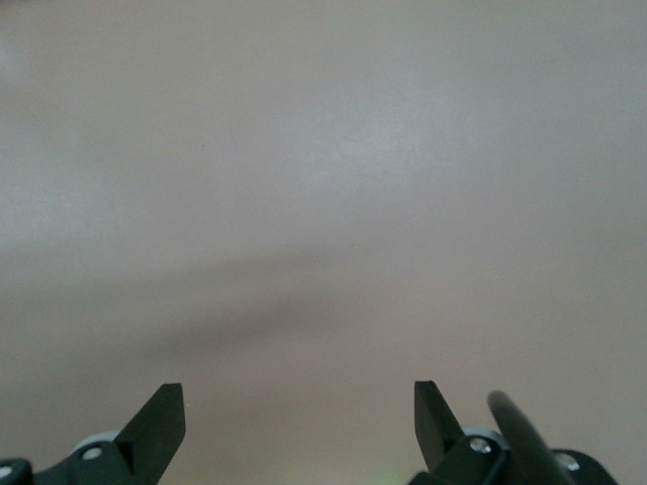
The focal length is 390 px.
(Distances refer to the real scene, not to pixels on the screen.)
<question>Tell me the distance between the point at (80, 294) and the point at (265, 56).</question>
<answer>500 millimeters</answer>
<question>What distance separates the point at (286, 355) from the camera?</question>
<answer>670 millimeters</answer>
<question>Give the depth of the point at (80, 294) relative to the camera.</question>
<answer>658 millimeters</answer>
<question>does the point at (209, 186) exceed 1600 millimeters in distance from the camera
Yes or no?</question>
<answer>no</answer>
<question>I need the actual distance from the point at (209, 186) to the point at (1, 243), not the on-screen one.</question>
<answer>365 millimeters</answer>
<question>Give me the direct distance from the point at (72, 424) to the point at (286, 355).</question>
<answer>406 millimeters</answer>
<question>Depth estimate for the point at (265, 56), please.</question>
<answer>605 millimeters</answer>
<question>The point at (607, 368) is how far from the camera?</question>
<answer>671 millimeters</answer>
